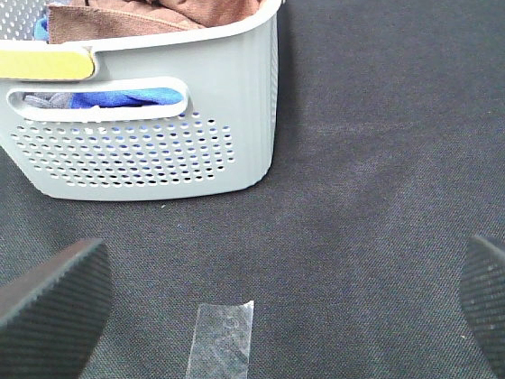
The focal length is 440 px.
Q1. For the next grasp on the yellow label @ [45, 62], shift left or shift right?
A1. Left

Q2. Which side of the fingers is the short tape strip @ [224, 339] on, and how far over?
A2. Left 4.6 cm

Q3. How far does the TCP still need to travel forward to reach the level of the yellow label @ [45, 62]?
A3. Approximately 17.5 cm

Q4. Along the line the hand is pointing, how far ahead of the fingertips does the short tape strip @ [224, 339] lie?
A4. Approximately 16.9 cm

